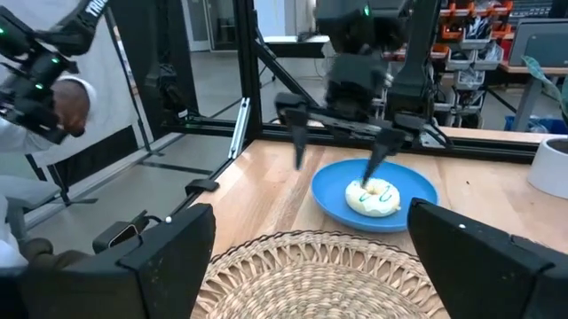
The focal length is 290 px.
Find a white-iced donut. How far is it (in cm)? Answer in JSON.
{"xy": [374, 197], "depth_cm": 42.2}
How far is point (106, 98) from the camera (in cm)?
235.0
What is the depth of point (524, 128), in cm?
221.4
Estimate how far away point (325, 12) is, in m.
0.320
